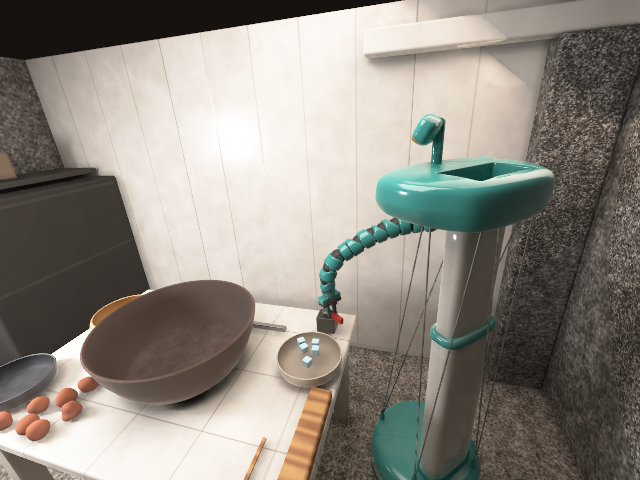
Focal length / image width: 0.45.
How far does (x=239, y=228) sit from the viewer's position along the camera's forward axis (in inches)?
93.84

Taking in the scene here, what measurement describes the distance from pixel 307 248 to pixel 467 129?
4.272 feet

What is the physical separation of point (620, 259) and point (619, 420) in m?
0.714

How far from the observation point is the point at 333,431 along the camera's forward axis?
6.074 ft

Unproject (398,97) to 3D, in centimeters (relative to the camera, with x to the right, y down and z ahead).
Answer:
(45.6, -82.8, 173.4)

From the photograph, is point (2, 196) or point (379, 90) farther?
point (2, 196)

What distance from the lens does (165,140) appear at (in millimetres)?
2265

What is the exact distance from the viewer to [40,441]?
3.654 feet

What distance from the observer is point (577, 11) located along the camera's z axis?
131.5 centimetres

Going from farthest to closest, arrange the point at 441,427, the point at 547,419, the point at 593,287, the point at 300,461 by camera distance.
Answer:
the point at 547,419
the point at 593,287
the point at 441,427
the point at 300,461

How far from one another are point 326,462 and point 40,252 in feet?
7.505

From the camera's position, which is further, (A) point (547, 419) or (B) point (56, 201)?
(B) point (56, 201)

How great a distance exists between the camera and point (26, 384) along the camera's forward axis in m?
1.362

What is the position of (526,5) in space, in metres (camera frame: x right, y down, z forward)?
(0.996, -1.131, 1.440)

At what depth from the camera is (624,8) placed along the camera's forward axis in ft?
4.176

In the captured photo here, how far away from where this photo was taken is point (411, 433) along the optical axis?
1612 mm

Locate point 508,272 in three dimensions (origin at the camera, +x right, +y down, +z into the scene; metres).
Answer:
(1.167, 0.201, 1.849)

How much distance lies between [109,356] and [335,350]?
102.7cm

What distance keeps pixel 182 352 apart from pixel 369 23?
6.557 ft

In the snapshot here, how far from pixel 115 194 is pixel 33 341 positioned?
120.3 centimetres

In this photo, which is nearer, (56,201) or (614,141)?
(614,141)

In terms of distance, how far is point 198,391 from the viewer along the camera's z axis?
1.213 m

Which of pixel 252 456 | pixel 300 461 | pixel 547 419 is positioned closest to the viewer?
pixel 300 461
